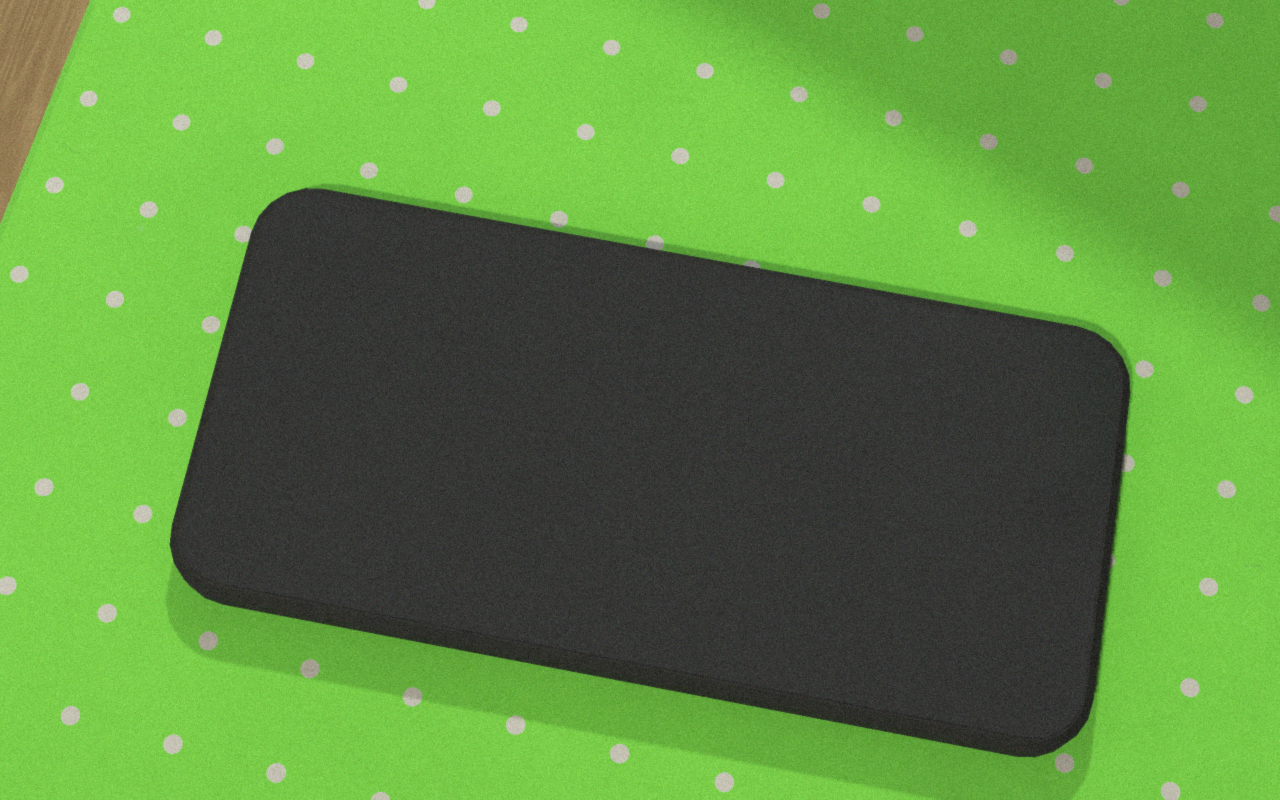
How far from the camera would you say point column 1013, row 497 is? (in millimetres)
around 313 millimetres
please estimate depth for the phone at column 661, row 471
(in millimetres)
around 313 millimetres
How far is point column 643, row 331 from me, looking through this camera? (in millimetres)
around 320 millimetres
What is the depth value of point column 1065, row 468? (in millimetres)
around 314 millimetres
